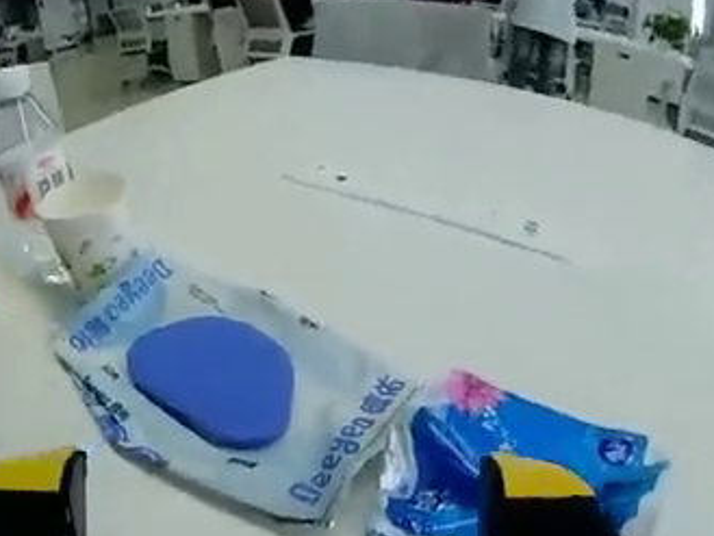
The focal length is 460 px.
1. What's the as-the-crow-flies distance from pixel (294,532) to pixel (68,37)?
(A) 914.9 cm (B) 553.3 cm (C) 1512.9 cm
(B)
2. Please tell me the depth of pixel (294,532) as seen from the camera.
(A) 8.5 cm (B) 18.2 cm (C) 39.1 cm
(B)
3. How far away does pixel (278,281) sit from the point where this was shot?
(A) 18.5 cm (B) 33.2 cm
(B)
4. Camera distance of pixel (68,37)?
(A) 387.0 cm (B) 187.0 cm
(A)
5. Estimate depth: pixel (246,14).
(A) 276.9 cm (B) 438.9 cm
(A)
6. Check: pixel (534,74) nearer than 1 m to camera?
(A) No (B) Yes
(A)
